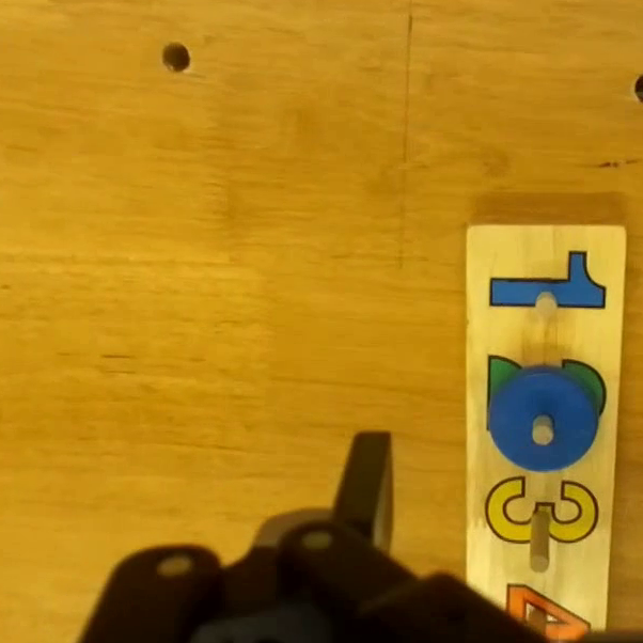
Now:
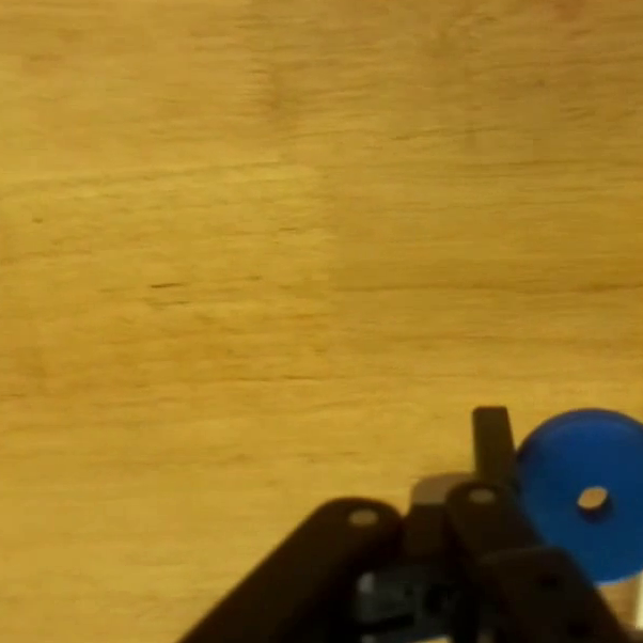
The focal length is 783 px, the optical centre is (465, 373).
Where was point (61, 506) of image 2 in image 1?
[5, 534]
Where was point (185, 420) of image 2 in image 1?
[124, 473]
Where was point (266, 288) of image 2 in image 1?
[207, 369]
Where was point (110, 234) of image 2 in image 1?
[71, 306]
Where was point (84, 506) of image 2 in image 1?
[27, 537]
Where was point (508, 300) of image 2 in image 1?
[418, 405]
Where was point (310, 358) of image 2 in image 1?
[240, 433]
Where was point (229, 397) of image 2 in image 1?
[165, 458]
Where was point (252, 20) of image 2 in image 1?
[214, 141]
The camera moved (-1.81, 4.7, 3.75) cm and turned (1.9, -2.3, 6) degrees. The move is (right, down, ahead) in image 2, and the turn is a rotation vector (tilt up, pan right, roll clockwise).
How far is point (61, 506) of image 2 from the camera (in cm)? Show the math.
In image 1: (5, 534)
Lens distortion: small
Without the rotation = (5, 534) rotated by (-1.9, 2.3, -6) degrees = (63, 602)
Disparity in y = 602 - 506 = 96 px
Pixels from centre = 602 - 373 = 229 px
Depth = (focal length × move down - pixels from centre × move ahead) / disparity = (783 × 4.7 - 229 × 3.75) / 96 = (3680.1 - 858.75) / 96 = 2821.35 / 96 = 29.4 cm
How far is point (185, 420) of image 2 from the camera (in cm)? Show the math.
In image 1: (124, 473)
Lens distortion: small
Without the rotation = (124, 473) rotated by (-1.9, 2.3, -6) degrees = (172, 531)
Disparity in y = 531 - 420 = 111 px
Pixels from centre = 531 - 373 = 158 px
Depth = (focal length × move down - pixels from centre × move ahead) / disparity = (783 × 4.7 - 158 × 3.75) / 111 = (3680.1 - 592.5) / 111 = 3087.6 / 111 = 27.8 cm
